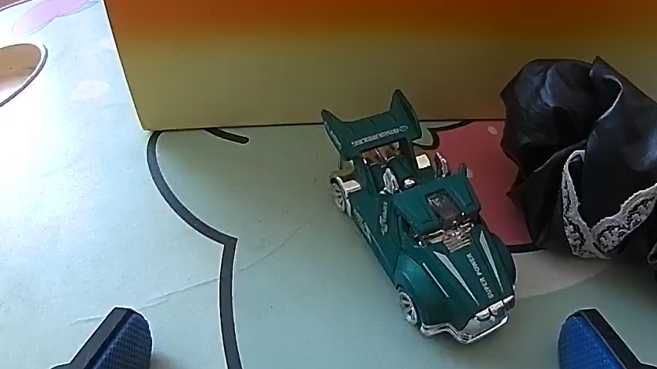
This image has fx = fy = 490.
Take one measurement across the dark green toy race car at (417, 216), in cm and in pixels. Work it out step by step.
Real size ≈ 3.1 cm
Edge pixels: (368, 247), (471, 184)
Apparent size = √((471 − 368)² + (247 − 184)²) = 121 px
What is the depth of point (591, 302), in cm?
12.1
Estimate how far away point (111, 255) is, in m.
0.135
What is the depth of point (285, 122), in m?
0.175
